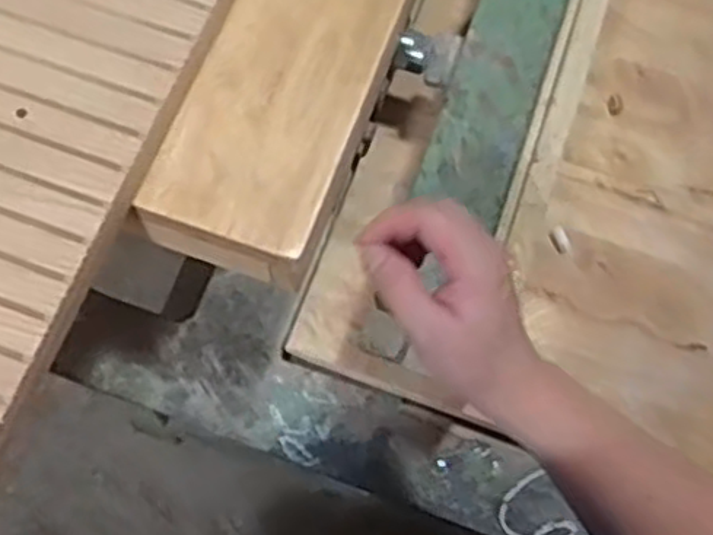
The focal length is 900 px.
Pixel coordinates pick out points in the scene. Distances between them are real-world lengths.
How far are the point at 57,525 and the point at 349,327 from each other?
0.88 meters

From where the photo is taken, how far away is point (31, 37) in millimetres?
555

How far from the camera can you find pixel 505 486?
682mm

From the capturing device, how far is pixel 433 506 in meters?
0.68

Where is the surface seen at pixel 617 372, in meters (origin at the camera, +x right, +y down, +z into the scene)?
(0.199, 0.081, 0.703)

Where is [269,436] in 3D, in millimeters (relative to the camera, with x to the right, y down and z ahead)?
(-69, 129, 685)

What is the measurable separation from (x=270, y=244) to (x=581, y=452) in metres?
0.22

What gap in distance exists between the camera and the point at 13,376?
0.48 meters

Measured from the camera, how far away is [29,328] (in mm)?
488

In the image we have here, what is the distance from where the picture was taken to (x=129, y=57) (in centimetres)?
55.1

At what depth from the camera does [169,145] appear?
0.57 metres

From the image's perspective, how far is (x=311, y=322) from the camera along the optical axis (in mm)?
703

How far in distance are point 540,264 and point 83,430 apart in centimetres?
91.6

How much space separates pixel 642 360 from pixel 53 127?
466 mm

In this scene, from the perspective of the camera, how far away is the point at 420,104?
77.3 cm

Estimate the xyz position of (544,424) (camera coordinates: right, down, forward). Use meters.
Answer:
(0.095, 0.081, 0.468)

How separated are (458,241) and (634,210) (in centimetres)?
34.2
